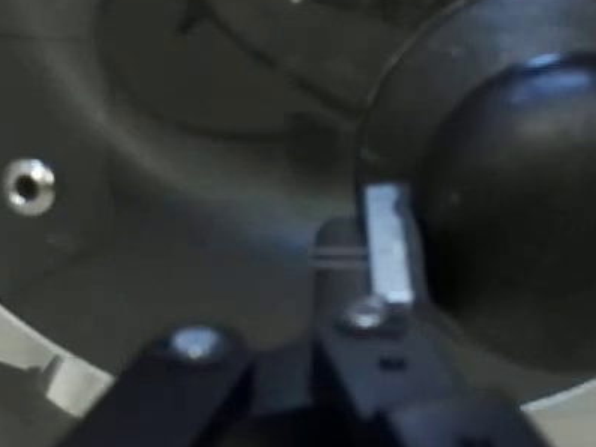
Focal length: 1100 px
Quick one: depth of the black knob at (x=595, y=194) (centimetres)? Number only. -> 14.8
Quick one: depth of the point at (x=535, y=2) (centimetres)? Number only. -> 16.0
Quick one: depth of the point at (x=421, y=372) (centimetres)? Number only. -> 11.5
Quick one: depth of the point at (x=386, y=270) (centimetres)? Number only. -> 14.0
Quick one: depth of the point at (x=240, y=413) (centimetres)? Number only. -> 11.4
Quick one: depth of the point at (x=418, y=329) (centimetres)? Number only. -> 12.4
